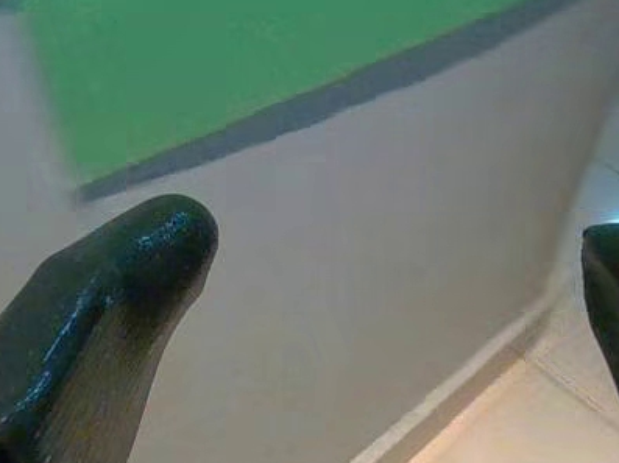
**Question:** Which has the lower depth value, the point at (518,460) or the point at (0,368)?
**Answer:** The point at (0,368) is nearer the lens.

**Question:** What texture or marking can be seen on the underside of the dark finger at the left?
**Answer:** Fine parallel ridges

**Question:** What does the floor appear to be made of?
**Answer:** The floor appears to be made of light-coloured tiles.

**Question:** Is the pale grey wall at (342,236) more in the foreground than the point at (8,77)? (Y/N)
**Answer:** N

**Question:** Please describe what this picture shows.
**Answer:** The picture shows a close view of a pale grey surface with a green area edged in grey above it, a light tiled floor at the lower right, and dark gripper fingers at the left and right edges.

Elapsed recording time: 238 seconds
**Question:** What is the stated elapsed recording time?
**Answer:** The stated elapsed recording time is 238 seconds.

